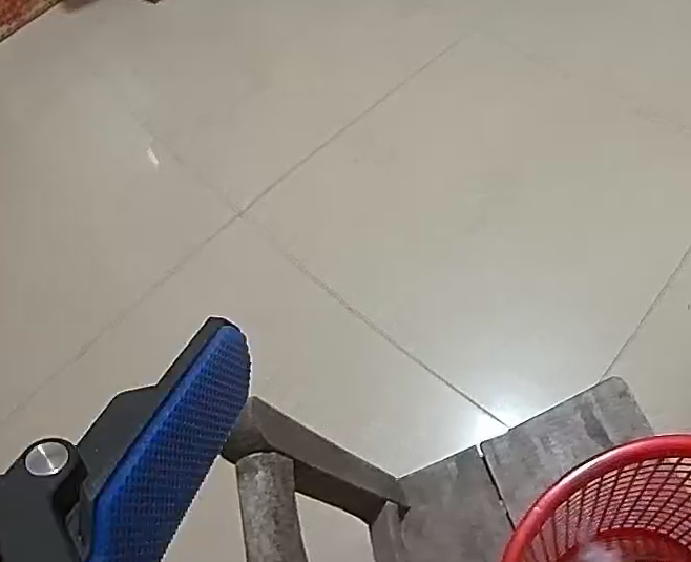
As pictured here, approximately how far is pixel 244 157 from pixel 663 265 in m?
0.725

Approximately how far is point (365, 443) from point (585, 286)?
382 mm

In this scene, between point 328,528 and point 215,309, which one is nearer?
point 328,528

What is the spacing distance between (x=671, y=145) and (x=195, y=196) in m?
0.828

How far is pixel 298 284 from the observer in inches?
38.30

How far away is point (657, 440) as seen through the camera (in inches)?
13.78

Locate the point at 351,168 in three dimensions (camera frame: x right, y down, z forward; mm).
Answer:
(9, -187, 1074)

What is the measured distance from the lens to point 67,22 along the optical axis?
1.481 meters

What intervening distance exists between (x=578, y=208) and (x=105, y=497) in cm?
96.9

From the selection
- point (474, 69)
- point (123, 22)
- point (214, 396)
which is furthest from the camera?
point (123, 22)

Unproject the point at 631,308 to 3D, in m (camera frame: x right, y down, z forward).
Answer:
(0.398, 0.049, 0.850)

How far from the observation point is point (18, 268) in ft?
3.551

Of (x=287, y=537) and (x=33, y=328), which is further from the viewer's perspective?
(x=33, y=328)

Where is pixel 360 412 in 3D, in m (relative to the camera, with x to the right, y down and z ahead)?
(0.015, 0.175, 0.853)

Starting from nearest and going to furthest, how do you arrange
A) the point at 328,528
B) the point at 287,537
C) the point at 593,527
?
the point at 287,537 < the point at 593,527 < the point at 328,528

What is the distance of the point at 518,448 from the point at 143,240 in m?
0.754

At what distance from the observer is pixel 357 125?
3.688ft

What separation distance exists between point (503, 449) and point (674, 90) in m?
0.849

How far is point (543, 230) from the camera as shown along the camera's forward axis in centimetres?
94.5

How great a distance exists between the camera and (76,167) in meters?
1.192

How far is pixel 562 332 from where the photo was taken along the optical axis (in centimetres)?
85.5

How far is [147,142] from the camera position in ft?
3.917

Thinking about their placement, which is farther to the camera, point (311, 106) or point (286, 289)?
point (311, 106)
